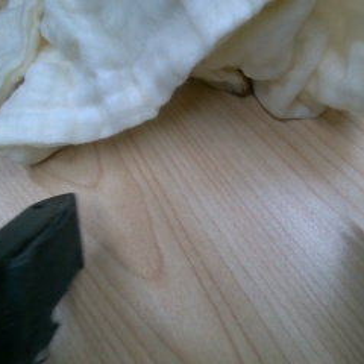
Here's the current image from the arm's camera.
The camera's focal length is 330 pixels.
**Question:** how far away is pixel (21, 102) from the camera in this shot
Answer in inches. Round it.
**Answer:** 4

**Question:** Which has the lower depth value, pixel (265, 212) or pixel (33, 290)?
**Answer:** pixel (33, 290)

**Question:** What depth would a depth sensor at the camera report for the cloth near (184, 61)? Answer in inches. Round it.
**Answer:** 3

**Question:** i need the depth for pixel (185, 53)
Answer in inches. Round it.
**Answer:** 3

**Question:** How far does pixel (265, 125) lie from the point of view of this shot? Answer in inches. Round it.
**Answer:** 5

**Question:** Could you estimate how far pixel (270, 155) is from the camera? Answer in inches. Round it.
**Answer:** 4

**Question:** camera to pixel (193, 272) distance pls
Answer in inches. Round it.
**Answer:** 4

